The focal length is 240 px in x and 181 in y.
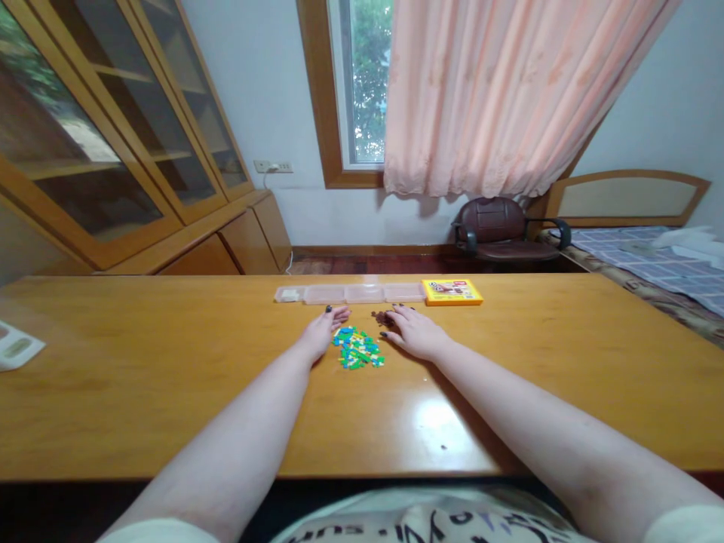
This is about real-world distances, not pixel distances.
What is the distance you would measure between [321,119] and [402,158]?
0.537 meters

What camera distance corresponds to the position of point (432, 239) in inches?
76.17

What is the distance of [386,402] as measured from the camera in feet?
1.196

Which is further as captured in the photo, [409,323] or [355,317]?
[355,317]

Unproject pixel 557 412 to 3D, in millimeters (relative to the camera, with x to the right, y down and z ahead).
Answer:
(215, 206, 248)

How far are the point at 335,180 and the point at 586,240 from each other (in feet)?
5.592

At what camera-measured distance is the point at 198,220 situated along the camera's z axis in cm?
108.5

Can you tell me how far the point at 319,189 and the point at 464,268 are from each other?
1.322 metres

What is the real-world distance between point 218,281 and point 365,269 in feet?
4.320

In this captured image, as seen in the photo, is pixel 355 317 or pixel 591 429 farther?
pixel 355 317

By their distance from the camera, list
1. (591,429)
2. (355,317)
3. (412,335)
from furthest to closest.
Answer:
1. (355,317)
2. (412,335)
3. (591,429)

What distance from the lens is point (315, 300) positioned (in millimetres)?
570

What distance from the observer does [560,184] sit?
59.49 inches

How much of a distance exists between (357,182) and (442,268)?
105.5cm

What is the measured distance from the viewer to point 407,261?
1.975 m

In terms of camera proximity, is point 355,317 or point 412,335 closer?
point 412,335

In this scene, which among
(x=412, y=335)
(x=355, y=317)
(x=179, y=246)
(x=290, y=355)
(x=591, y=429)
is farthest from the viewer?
(x=179, y=246)

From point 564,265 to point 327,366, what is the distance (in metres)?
1.809

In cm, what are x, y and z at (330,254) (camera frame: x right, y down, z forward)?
(-26.0, -19.3, 201.2)

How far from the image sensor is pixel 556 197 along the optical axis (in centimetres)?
150.9

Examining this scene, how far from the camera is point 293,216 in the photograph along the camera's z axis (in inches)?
71.25

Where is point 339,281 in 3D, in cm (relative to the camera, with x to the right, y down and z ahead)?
(-5.9, 3.4, 63.9)

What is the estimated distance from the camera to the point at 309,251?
2.038m
